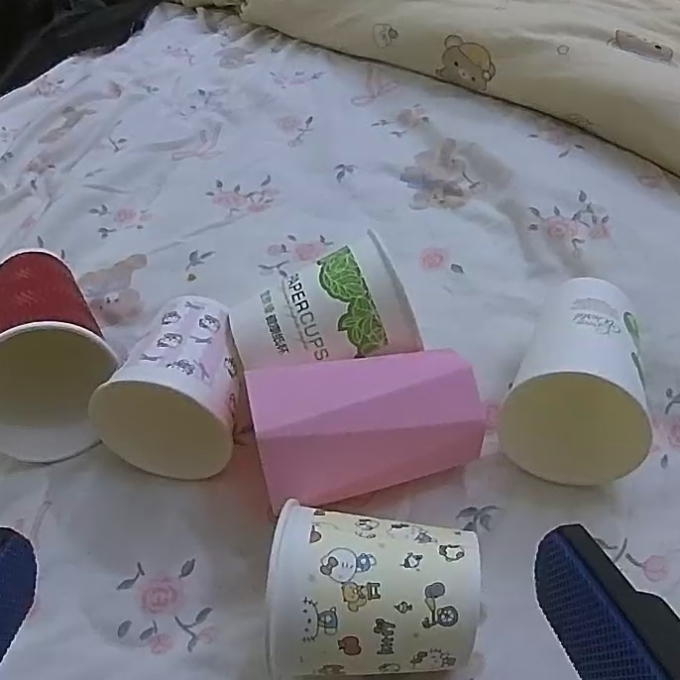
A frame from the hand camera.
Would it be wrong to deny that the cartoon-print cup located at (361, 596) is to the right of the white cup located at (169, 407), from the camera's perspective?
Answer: Yes
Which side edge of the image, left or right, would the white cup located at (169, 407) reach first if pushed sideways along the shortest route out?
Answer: Left
